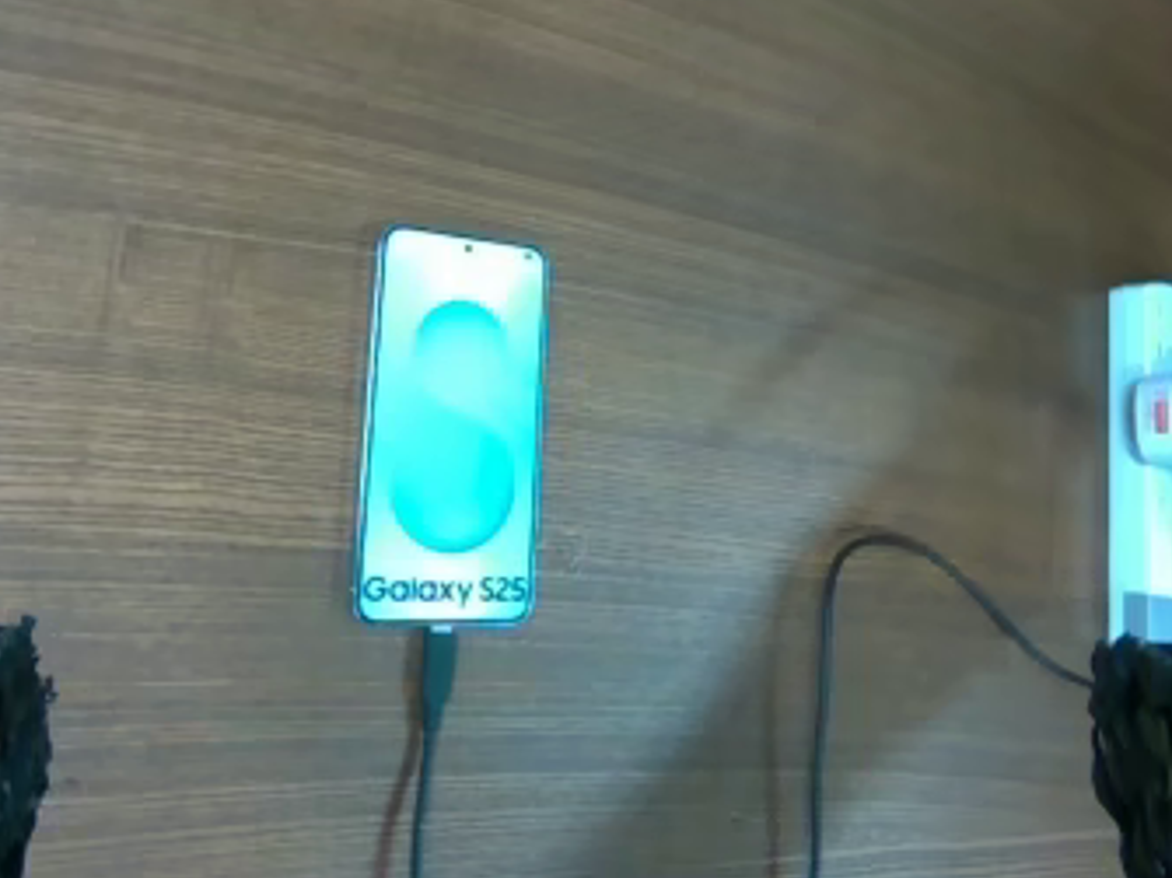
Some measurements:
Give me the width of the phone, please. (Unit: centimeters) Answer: 7.0 cm
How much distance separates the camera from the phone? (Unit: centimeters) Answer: 43.4 cm
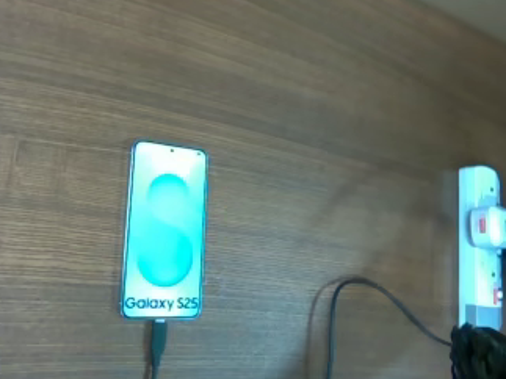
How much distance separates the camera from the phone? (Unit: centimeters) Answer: 43.4 cm
